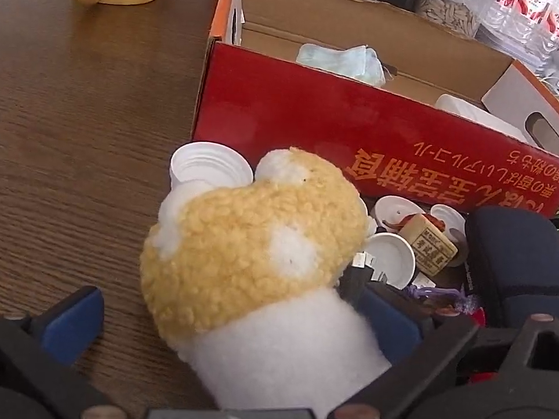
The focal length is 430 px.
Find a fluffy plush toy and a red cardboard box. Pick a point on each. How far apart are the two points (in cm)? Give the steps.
Fluffy plush toy: pixel (242, 269), depth ≈ 12.0 cm
Red cardboard box: pixel (261, 101), depth ≈ 21.1 cm
Difference in the image plane ≈ 6.6 cm
Depth difference = 21.1 - 12.0 = 9.1 cm
Distance = sqrt(difference in the image plane^2 + depth difference^2) = sqrt(6.6^2 + 9.1^2) = 11.2 cm
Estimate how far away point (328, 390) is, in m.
0.103
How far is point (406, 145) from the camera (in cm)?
22.1
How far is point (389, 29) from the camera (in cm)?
39.7
